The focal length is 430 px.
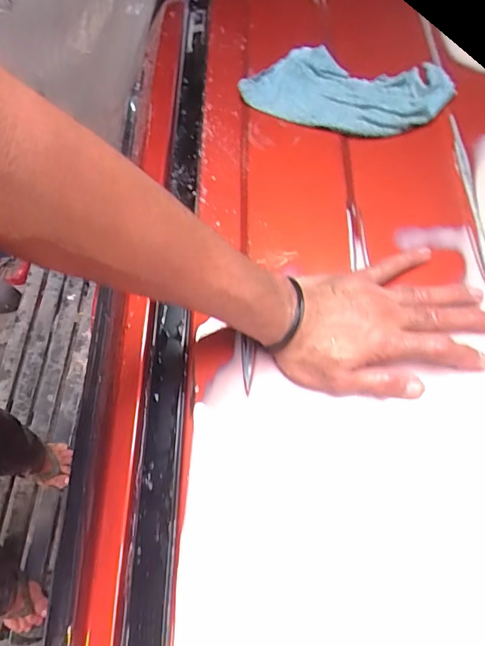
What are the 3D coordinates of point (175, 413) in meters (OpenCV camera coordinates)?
(-0.059, 0.080, 0.380)

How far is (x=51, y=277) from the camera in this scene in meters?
1.406

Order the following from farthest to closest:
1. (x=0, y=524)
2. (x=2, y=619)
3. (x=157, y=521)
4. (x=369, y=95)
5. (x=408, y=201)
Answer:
1. (x=0, y=524)
2. (x=2, y=619)
3. (x=408, y=201)
4. (x=369, y=95)
5. (x=157, y=521)

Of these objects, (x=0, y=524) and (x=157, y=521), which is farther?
(x=0, y=524)

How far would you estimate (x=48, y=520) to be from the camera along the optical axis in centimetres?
111.5

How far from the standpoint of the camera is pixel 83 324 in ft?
4.431

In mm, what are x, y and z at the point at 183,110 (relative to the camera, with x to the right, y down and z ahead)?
(-70, -251, 507)

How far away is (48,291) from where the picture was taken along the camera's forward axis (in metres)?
1.401

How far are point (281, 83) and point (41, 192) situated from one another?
391mm

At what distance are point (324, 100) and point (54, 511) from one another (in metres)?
1.145

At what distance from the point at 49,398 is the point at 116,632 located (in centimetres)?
106.1

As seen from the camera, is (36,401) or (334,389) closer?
(334,389)

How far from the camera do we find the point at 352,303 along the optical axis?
34.9 cm

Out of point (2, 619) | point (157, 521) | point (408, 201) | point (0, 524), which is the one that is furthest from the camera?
point (0, 524)

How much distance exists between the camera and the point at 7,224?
203 millimetres

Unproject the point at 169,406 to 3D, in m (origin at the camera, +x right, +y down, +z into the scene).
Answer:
(-0.065, 0.075, 0.382)

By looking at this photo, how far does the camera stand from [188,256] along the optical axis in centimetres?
26.3

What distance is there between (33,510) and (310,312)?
1110 millimetres

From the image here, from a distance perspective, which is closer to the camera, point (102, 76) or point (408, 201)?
point (408, 201)

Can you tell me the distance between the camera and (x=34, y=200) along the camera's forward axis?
0.650ft

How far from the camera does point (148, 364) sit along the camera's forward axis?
400 mm

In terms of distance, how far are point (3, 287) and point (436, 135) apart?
2.181 metres

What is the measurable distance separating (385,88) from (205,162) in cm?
21.3
